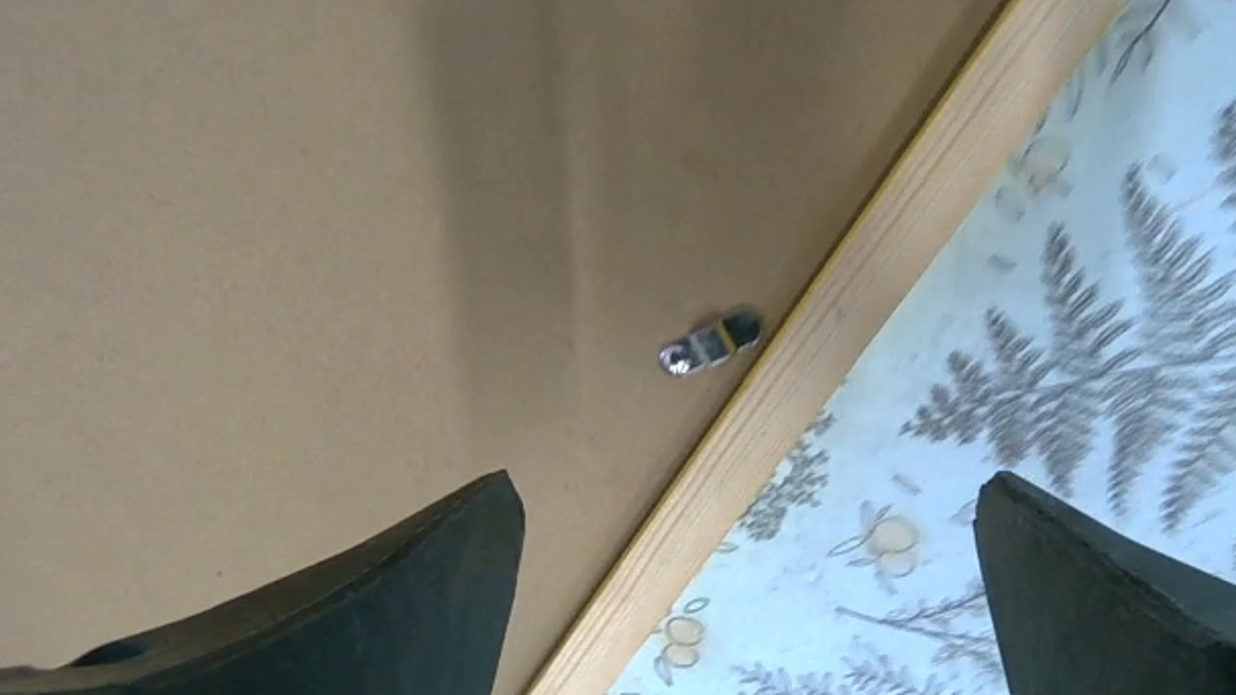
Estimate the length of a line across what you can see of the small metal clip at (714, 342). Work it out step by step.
True size: about 2.4 cm
Opposite edges: (664, 368), (760, 320)
Apparent size = sqrt((760 - 664)^2 + (368 - 320)^2) = 107 px
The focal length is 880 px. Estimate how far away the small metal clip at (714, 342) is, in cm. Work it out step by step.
Depth = focal length * true size / apparent size = 880 * 2.4 / 107 = 19.7 cm
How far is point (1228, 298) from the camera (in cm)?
17.7
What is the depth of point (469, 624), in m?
0.121
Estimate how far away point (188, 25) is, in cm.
17.8
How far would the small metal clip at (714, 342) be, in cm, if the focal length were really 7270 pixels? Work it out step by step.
Depth = focal length * true size / apparent size = 7270 * 2.4 / 107 = 163.1 cm
